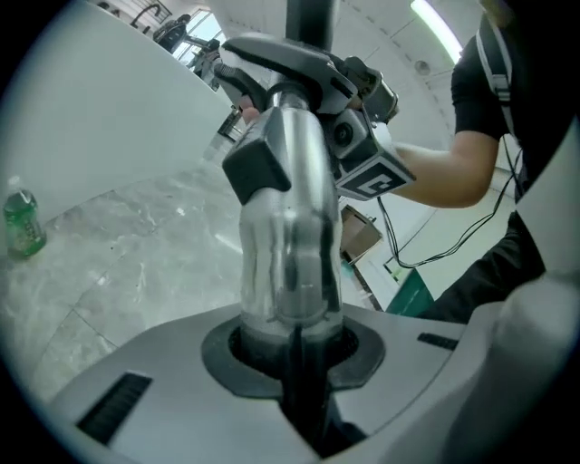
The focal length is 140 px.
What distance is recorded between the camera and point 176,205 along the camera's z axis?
0.576 metres

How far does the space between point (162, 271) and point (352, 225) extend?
2.151m

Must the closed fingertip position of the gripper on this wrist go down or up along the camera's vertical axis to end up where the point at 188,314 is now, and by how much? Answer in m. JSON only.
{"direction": "down", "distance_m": 0.200}

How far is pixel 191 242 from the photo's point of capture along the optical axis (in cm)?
51.3

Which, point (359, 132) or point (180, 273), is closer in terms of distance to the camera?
point (359, 132)

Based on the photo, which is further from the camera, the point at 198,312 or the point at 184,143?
the point at 184,143

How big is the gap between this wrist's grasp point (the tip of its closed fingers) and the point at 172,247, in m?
0.549

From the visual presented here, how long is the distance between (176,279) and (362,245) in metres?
2.122

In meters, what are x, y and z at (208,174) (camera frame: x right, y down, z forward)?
(-0.709, -0.494, 1.077)

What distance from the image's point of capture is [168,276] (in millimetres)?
348

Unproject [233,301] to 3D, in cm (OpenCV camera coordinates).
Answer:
(-20.7, 26.9, 46.3)

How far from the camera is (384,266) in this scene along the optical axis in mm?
1657

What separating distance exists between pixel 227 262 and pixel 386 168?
25.15 inches

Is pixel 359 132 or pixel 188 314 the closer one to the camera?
pixel 359 132

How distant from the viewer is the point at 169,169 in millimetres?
652

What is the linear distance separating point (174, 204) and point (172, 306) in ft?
1.656

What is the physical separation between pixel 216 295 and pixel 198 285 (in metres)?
0.070

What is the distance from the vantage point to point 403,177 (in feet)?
0.307

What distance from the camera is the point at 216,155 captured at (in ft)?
5.312

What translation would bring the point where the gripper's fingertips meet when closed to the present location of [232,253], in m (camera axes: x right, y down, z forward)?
(-0.285, 0.063, 0.537)

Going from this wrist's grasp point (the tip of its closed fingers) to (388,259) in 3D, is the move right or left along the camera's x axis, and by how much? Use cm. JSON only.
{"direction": "right", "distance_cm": 139.0}

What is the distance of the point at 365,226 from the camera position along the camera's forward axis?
5.964 feet

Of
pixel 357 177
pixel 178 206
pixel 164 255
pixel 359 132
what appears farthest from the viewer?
pixel 178 206

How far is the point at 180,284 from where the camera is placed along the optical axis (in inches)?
14.43

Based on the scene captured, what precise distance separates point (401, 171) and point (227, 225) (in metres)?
0.827

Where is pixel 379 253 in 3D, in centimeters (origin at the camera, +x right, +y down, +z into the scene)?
(133.6, 34.7, 179.9)

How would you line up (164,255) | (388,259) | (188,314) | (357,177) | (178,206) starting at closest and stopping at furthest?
(357,177)
(188,314)
(164,255)
(178,206)
(388,259)
